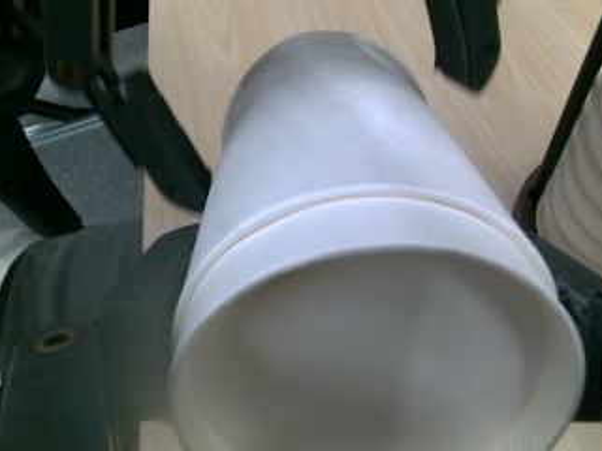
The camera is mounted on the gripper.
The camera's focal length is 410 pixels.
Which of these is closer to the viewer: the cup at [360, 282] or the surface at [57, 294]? cup at [360, 282]
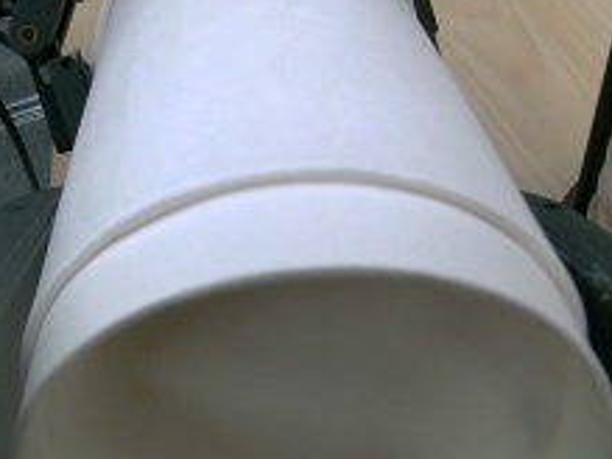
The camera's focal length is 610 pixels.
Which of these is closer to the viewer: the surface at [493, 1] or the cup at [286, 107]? cup at [286, 107]
